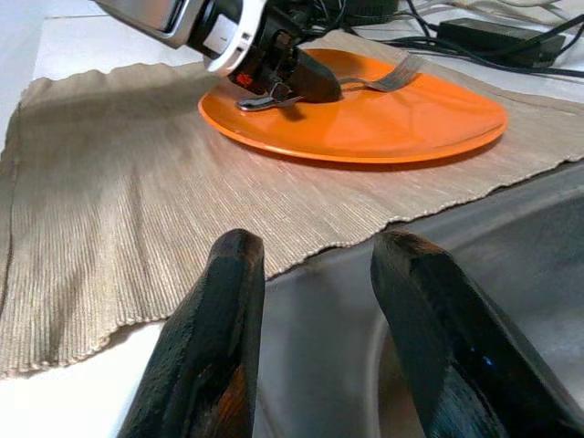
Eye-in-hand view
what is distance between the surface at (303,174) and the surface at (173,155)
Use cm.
About 8.7 centimetres, straight-line.

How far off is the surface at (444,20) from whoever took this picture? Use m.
I'd say 0.482 metres.

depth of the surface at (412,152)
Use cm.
The camera is 24.0 centimetres from the surface at (412,152).

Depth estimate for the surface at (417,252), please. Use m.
0.081 metres or so.

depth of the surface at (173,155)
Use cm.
24.1 centimetres.

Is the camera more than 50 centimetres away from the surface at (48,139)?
Nope.

